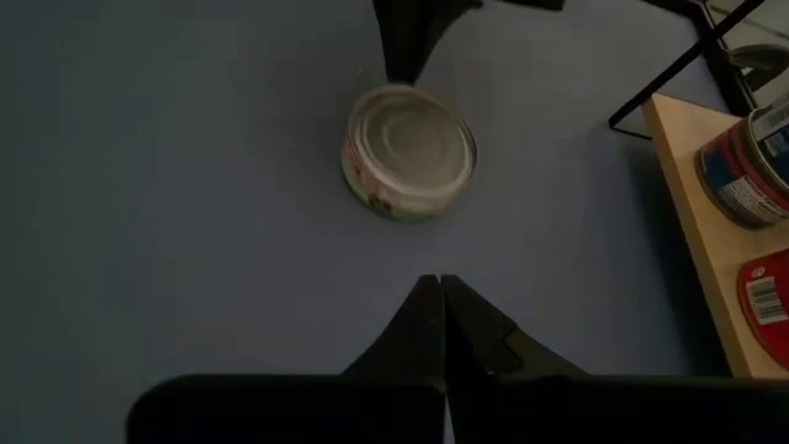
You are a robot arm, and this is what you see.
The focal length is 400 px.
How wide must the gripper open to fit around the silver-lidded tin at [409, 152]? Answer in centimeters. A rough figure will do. 8
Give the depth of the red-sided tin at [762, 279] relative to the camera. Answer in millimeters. 259
